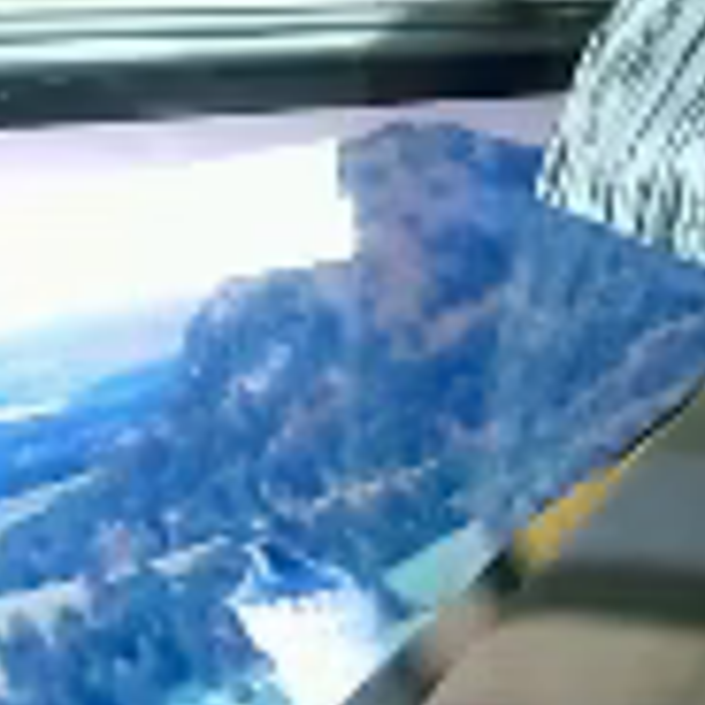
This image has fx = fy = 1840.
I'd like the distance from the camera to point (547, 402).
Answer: ~83.8 centimeters.
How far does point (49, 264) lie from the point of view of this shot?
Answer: ~79.5 centimeters.
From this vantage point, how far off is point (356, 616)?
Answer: ~69.9 centimeters.
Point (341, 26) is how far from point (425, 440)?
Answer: ~31.1 centimeters.
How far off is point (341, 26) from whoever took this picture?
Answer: ~101.5 centimeters.
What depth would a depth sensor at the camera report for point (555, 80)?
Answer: ~109.7 centimeters.
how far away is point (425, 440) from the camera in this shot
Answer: ~78.9 centimeters.
